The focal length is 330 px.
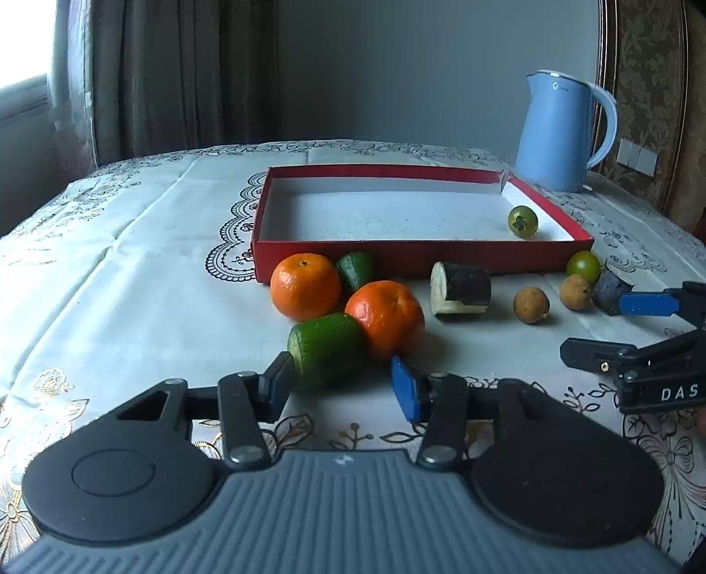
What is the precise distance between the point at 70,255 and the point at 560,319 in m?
0.450

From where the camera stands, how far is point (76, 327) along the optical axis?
0.575 ft

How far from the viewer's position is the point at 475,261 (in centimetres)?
23.6

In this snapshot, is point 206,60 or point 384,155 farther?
point 206,60

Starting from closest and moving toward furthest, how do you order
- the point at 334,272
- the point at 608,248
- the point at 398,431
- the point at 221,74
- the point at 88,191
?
the point at 398,431 → the point at 334,272 → the point at 608,248 → the point at 88,191 → the point at 221,74

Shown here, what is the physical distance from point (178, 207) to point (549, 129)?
61.5cm

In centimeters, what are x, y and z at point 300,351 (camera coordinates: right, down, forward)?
(-2.0, 3.2, 14.5)

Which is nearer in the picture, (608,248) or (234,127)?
(608,248)

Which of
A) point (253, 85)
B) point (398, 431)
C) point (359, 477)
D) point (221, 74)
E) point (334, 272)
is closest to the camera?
point (359, 477)

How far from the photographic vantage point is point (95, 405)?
0.131 metres

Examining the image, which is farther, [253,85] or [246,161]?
[253,85]

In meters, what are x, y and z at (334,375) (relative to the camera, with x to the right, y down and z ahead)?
(-0.005, 0.044, 0.151)

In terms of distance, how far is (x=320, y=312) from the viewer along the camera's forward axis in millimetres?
190

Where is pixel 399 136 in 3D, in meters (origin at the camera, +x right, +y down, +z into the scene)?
(0.212, -0.562, 1.189)

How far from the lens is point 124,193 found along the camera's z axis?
1.289ft

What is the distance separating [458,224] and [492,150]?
103.1 centimetres

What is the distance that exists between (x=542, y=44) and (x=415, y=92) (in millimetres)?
569

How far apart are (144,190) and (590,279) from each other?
543 millimetres

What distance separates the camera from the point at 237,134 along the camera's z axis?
1118 mm

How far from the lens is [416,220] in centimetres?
32.4

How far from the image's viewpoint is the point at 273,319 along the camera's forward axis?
20.0cm

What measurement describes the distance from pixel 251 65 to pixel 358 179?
101.3 centimetres

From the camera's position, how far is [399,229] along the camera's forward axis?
0.999ft
